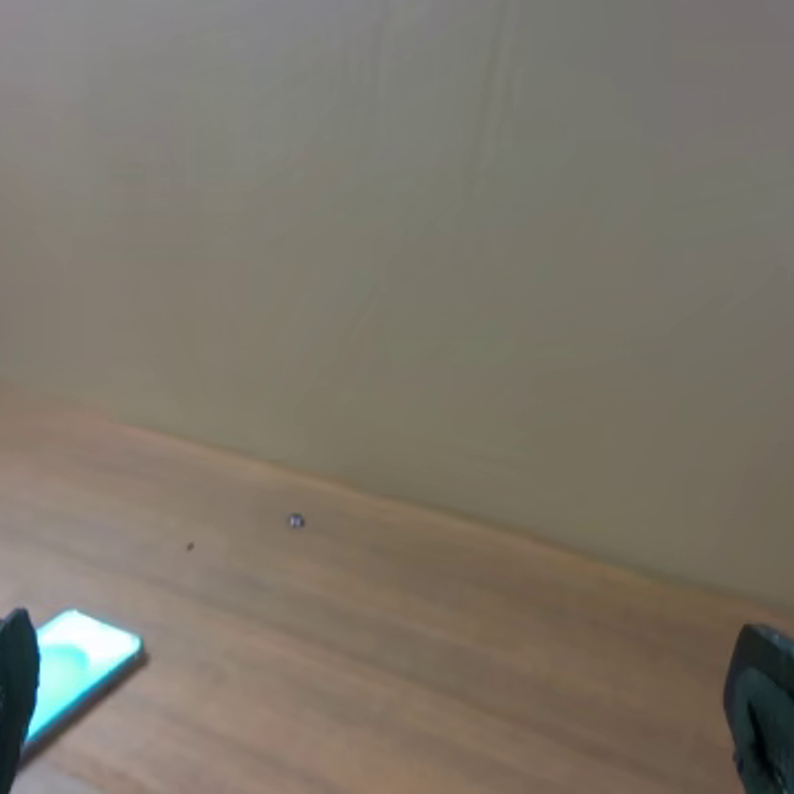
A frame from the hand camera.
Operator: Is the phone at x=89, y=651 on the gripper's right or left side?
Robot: left
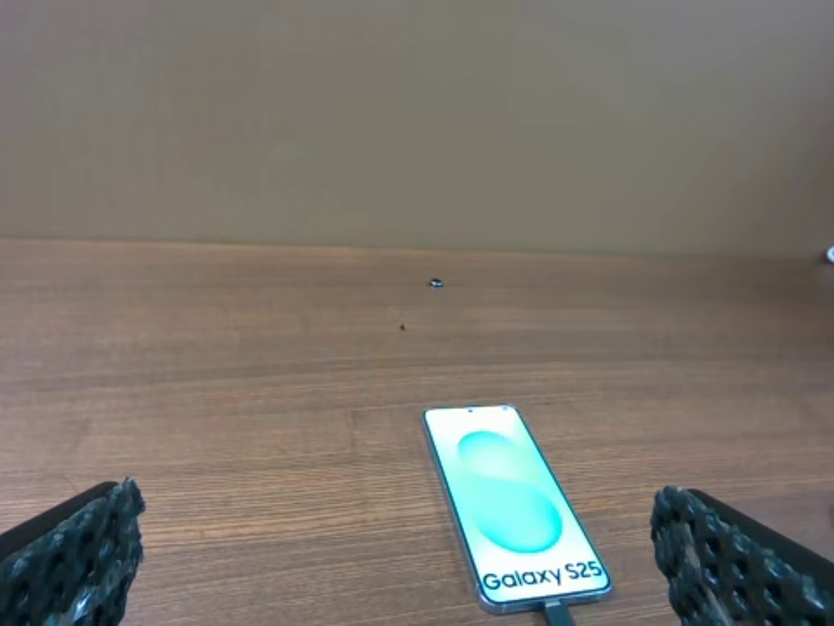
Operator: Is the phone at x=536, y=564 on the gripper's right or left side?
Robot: right
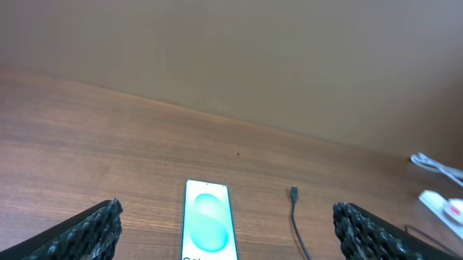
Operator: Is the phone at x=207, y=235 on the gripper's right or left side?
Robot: left
